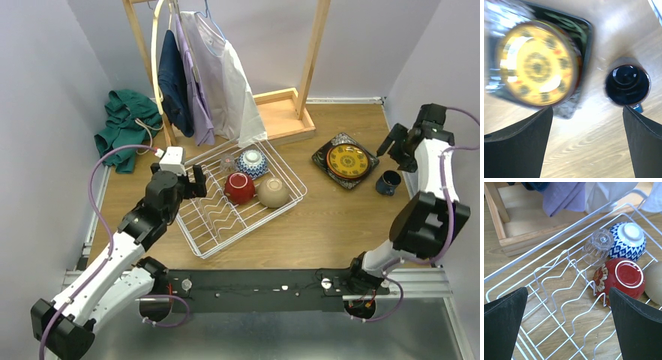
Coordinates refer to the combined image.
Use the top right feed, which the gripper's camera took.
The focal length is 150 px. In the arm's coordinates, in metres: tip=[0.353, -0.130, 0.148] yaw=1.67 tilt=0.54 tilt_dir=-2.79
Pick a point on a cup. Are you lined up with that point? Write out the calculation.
Cup: at (627, 85)
Spot straight below the gripper: (601, 74)
Error right in the image ≈ 0.050 m
Error up in the image ≈ -0.013 m
Image right, in the arm's axes = (cos(yaw), sin(yaw)) = (cos(1.67), sin(1.67)) = (-0.099, 0.995)
Image up, in the arm's axes = (-sin(yaw), cos(yaw)) = (-0.995, -0.099)
Move = error right × image right + error up × image up = 0.050 × (-0.099, 0.995) + (-0.013) × (-0.995, -0.099) = (0.008, 0.051) m
Goal = tip + move = (0.353, -0.130) + (0.008, 0.051) = (0.361, -0.079) m
Distance to move = √(0.008² + 0.051²) = 0.052 m
Lined up (within 0.02 m)? 0.052 ≥ 0.02, so no
